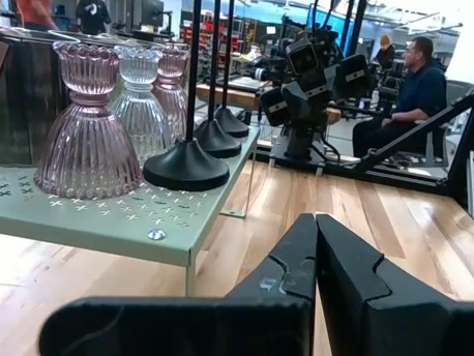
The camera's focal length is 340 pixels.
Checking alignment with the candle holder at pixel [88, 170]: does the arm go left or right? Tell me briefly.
From what I can see, left.

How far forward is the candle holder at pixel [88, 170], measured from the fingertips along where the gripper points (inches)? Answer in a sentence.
The candle holder at pixel [88, 170] is 4.3 in ahead.

